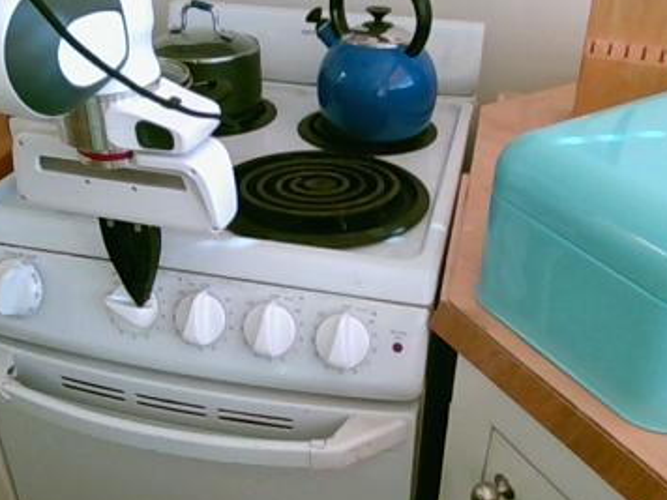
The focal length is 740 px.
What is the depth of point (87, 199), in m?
0.633
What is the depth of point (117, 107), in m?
0.557
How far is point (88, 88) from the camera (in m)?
0.483
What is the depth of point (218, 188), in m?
0.589
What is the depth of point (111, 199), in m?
0.624
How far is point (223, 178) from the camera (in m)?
0.597
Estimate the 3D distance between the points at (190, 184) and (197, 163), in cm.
2.7
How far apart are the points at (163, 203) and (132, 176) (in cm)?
3.4
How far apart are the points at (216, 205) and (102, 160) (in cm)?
9.9
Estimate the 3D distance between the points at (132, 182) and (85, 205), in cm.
5.8
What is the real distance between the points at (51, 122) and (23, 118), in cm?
2.8
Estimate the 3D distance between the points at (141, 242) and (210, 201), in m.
0.098
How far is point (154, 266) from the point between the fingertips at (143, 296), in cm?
3.5
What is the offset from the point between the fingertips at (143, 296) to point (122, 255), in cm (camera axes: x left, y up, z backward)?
1.0, 4.0, 3.3
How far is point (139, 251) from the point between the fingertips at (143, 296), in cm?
6.1
